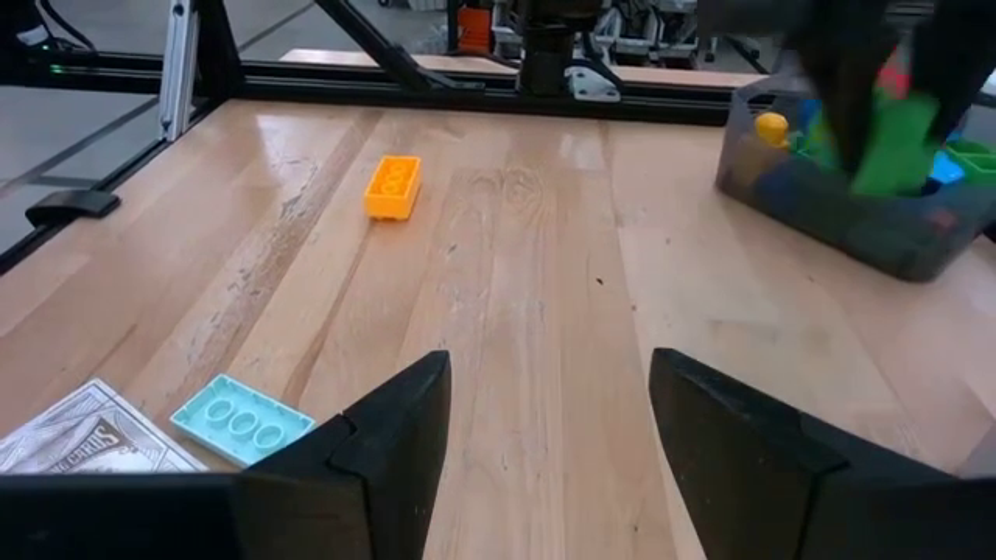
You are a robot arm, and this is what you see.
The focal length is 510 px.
Compared with the jaws, is the orange block seen at (392,189) on the left or the right?

left

How far sideways, vertically and forward or back is the light-blue block seen at (243,425) from the tool tip? Measure in centimeters.

13.5 left, then 9.4 down, then 10.8 forward

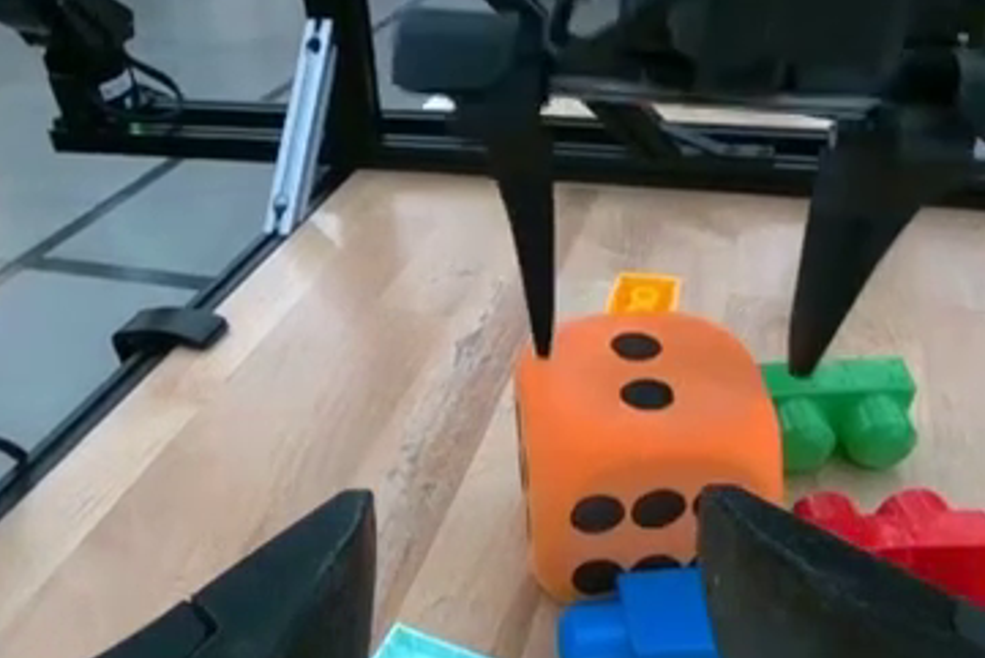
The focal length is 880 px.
Compared with the jaws, is the green block seen at (841,405) on the left or the right?

right

How far sideways, vertically and forward or back is the red two-stud block seen at (945,541) from the tool tip? Measure in centimeters.

15.0 right, then 9.6 down, then 15.0 forward

